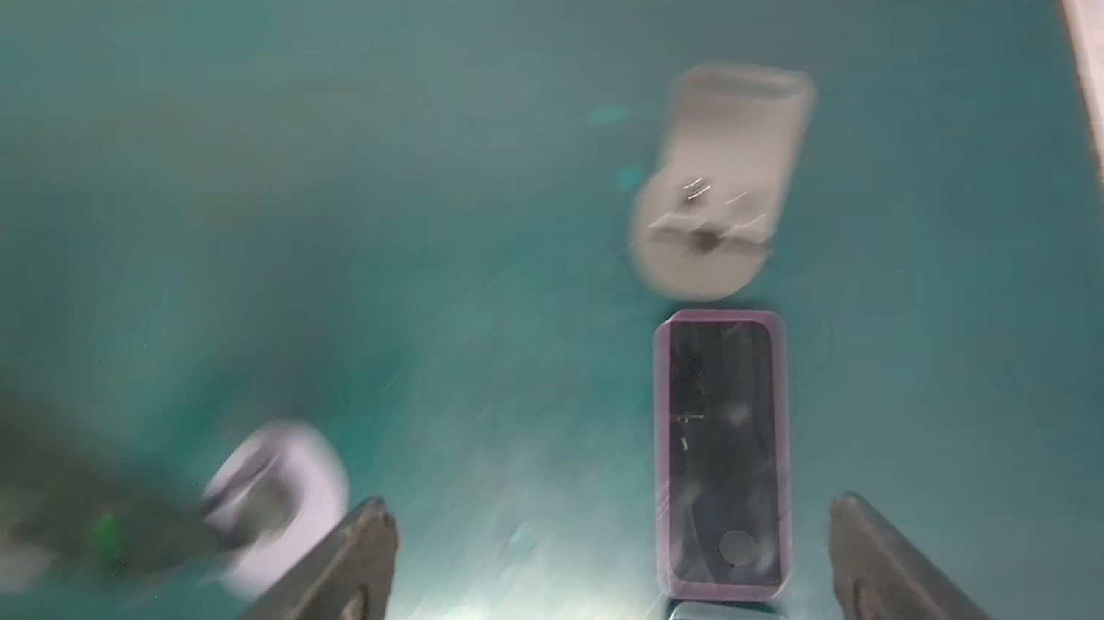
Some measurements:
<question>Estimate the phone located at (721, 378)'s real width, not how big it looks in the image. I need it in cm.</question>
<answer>7.9 cm.</answer>
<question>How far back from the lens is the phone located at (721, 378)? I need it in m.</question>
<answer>0.308 m.</answer>
